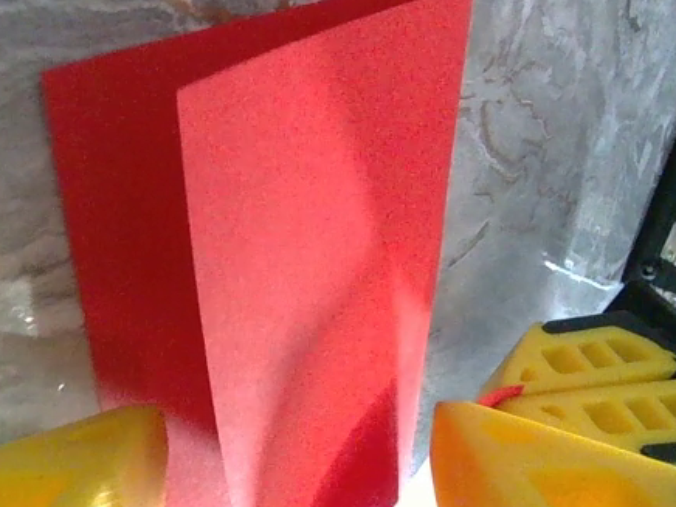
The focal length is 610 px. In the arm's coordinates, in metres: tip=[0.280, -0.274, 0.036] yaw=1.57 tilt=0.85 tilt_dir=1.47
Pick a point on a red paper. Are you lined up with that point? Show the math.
Red paper: at (255, 165)
Going straight down, the gripper lands at: (245, 401)
Error right in the image ~ 0.005 m
Error up in the image ~ 0.041 m
Image right, in the arm's axes = (cos(yaw), sin(yaw)) = (cos(1.57), sin(1.57)) = (0.001, 1.000)
Image up, in the arm's axes = (-sin(yaw), cos(yaw)) = (-1.000, 0.001)
Move = error right * image right + error up * image up = 0.005 * (0.001, 1.000) + 0.041 * (-1.000, 0.001) = (-0.041, 0.005) m
Target = tip + move = (0.280, -0.274) + (-0.041, 0.005) = (0.239, -0.269) m
Distance to move = sqrt((-0.041)**2 + 0.005**2) = 0.041 m
Lined up (within 0.02 m)? 0.041 >= 0.02, so no
